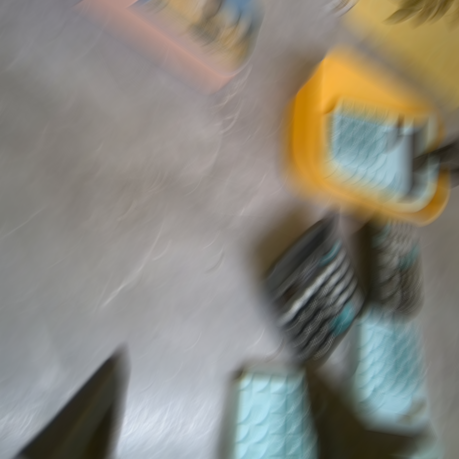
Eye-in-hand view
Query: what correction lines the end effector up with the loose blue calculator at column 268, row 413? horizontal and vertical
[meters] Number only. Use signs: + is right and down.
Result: 0.060, 0.189
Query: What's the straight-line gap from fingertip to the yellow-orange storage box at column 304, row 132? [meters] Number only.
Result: 0.279
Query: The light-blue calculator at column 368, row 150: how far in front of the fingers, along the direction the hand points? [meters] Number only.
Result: 0.308
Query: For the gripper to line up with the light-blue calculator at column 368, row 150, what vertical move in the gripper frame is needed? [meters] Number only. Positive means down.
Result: -0.009
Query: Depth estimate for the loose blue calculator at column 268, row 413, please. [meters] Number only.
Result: 0.258
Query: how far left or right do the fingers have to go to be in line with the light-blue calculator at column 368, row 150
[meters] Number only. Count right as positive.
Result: 0.229
